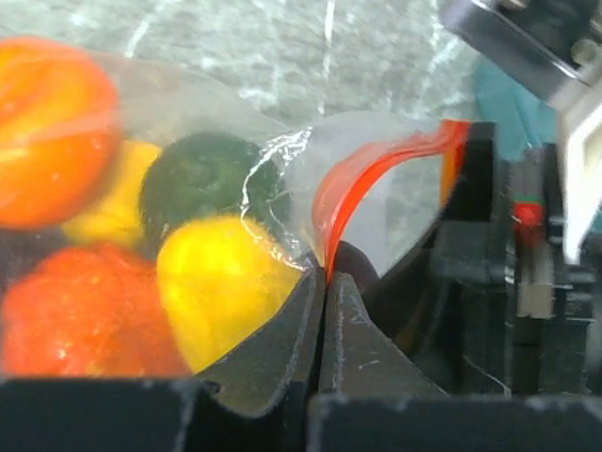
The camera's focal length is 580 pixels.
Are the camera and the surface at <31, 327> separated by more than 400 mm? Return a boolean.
false
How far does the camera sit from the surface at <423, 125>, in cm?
41.6 cm
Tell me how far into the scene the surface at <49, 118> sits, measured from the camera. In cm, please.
25.3 cm
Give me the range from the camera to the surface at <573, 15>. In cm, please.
13.0 cm
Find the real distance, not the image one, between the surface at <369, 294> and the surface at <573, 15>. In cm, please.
11.7 cm
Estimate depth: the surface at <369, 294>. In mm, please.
211 mm
